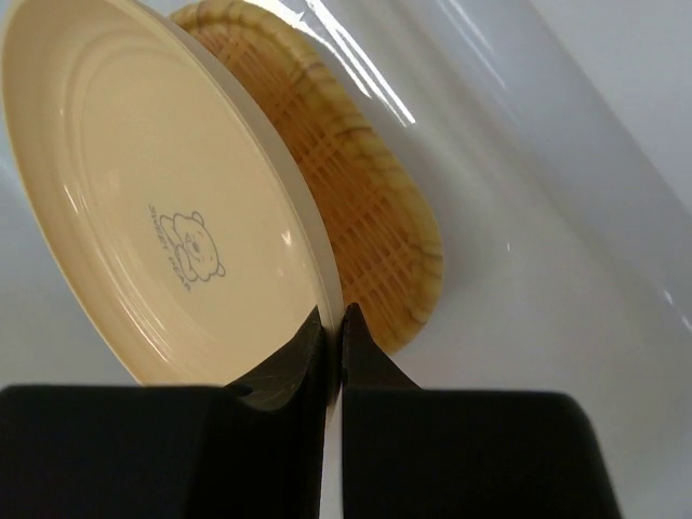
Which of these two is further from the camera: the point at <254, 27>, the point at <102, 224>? The point at <102, 224>.
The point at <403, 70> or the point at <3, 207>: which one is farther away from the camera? The point at <3, 207>.
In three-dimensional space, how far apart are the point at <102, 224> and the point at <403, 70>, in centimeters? About 17.0 centimeters.
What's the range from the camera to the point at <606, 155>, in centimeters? About 19.0 centimeters.
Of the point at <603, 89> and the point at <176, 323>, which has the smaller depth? The point at <603, 89>.
